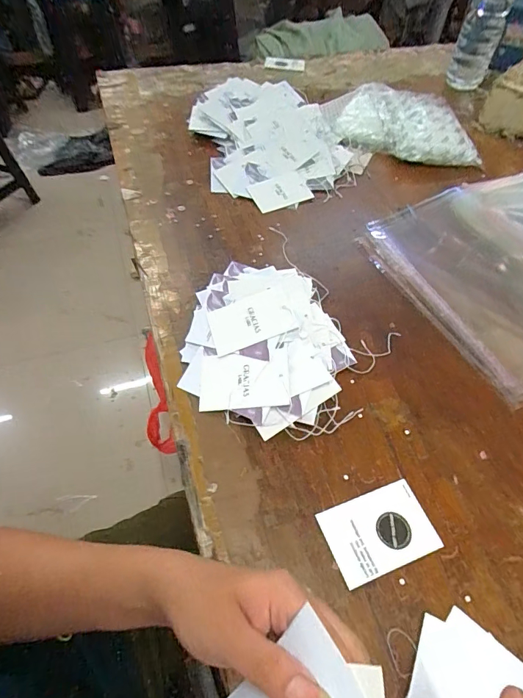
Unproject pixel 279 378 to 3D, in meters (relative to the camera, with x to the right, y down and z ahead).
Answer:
(0.018, 0.029, 0.413)

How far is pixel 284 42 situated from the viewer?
6.049ft

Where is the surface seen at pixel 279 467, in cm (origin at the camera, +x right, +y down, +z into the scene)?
(1.7, 11.0, 38.7)

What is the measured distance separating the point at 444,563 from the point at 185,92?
3.013 ft

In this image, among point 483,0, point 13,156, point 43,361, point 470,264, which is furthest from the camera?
point 13,156

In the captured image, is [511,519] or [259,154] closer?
[511,519]

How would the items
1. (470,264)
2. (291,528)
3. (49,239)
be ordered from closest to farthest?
(291,528) → (470,264) → (49,239)

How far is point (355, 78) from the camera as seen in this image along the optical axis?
952 millimetres

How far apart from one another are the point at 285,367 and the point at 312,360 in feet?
0.093

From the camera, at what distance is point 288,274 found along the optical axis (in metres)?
0.525

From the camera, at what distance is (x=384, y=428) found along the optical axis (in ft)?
1.360

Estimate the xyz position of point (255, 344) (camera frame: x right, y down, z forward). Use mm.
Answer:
(-7, -5, 436)

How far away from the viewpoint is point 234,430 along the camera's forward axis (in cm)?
40.6

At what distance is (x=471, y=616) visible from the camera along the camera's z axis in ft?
1.047

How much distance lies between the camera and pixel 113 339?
55.22 inches

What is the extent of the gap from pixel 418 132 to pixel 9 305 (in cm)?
144.5

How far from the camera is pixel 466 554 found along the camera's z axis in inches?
13.63

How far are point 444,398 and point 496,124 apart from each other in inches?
24.77

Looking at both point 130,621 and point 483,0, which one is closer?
point 130,621

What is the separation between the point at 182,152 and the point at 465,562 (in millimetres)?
689

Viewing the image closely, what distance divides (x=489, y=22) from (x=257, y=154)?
55.6cm

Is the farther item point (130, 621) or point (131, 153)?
point (131, 153)

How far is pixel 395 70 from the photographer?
1005 millimetres
